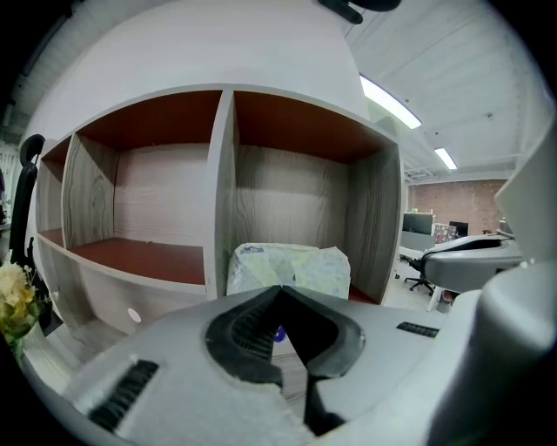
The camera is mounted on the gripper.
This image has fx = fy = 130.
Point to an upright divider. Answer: (220, 183)
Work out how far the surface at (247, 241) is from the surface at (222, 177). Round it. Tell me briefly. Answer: ~0.15 m
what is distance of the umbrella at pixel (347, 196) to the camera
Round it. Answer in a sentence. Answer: I don't see any umbrella in this image.
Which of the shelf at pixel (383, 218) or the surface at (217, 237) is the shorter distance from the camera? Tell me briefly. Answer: Closer: the surface at (217, 237)
